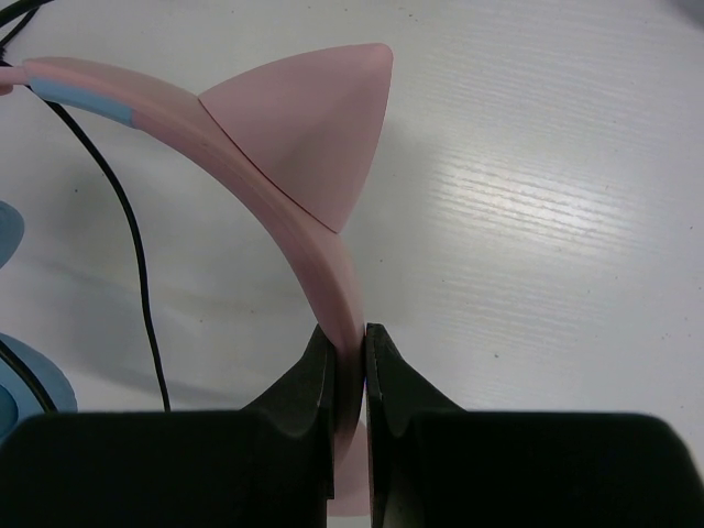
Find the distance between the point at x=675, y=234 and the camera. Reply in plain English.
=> The range from the camera to the point at x=675, y=234 is 0.238 m.
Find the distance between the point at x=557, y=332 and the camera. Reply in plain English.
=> The range from the camera to the point at x=557, y=332 is 0.256 m.
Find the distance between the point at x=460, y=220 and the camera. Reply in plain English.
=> The range from the camera to the point at x=460, y=220 is 0.250 m.
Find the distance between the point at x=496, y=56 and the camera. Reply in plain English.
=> The range from the camera to the point at x=496, y=56 is 0.231 m.
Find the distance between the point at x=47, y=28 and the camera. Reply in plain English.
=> The range from the camera to the point at x=47, y=28 is 0.258 m.
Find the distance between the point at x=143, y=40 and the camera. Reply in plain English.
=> The range from the camera to the point at x=143, y=40 is 0.252 m.
